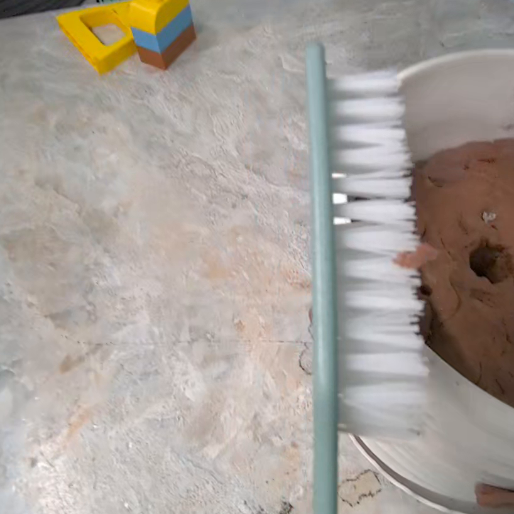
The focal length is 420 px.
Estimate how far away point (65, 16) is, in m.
0.482
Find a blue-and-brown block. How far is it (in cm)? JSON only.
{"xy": [162, 17], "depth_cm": 43.3}
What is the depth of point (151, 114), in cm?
42.8
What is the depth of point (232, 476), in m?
0.275
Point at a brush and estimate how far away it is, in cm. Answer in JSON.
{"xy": [350, 300], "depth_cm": 9.4}
